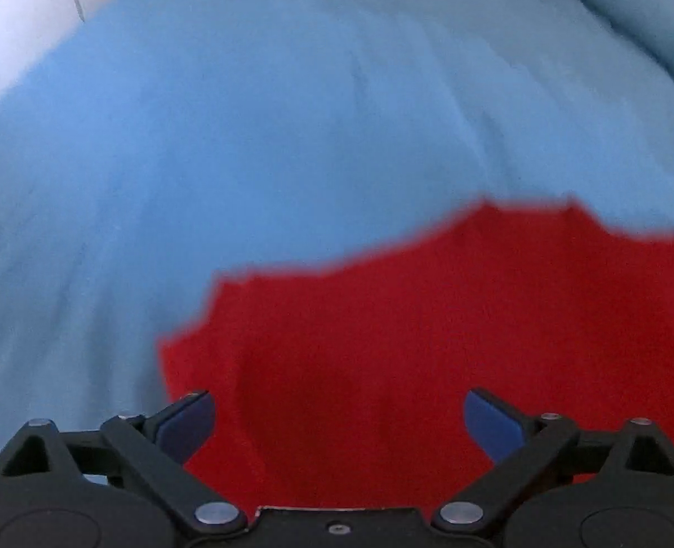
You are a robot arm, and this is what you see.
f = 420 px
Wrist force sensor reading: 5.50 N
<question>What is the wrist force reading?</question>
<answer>The wrist force sensor reads 5.50 N.</answer>
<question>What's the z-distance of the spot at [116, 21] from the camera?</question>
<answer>About 0.548 m</answer>
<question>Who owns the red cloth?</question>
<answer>I can't tell from the photo who owns it.</answer>
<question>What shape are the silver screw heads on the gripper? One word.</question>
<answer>Round</answer>
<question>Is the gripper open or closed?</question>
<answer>Open</answer>
